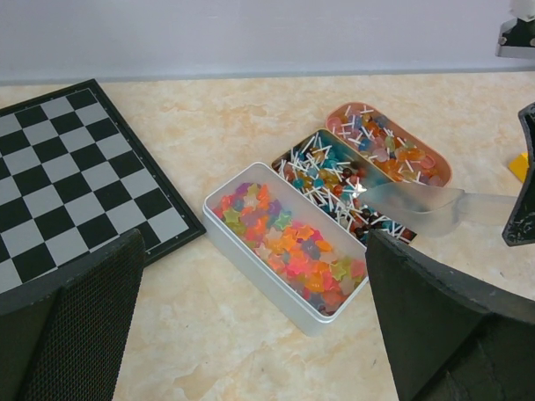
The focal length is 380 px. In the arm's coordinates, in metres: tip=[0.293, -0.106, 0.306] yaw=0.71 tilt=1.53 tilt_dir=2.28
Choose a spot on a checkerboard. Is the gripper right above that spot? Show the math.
Checkerboard: at (11, 190)
Where the gripper would land: (221, 388)
Error right in the picture ≈ -0.265 m
Error up in the picture ≈ 0.201 m
Picture right, in the arm's axes = (cos(yaw), sin(yaw)) = (cos(0.71), sin(0.71)) = (0.758, 0.652)
Picture up, in the arm's axes = (-sin(yaw), cos(yaw)) = (-0.652, 0.758)
Move = error right × picture right + error up × picture up = -0.265 × (0.758, 0.652) + 0.201 × (-0.652, 0.758) = (-0.332, -0.020) m
Goal = tip + move = (0.293, -0.106) + (-0.332, -0.020) = (-0.039, -0.126) m
Length of the move = √((-0.332)² + (-0.020)²) = 0.333 m
Lined up (within 0.02 m)? 0.333 ≥ 0.02, so no
